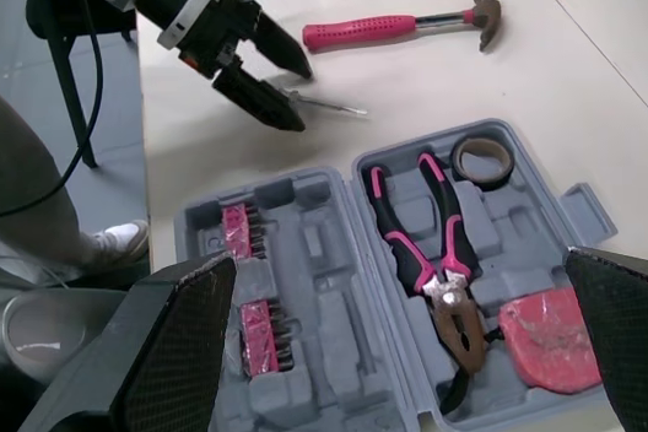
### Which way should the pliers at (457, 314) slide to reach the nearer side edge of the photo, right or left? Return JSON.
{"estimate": "right"}

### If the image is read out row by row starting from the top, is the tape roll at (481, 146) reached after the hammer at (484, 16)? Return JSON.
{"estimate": "yes"}

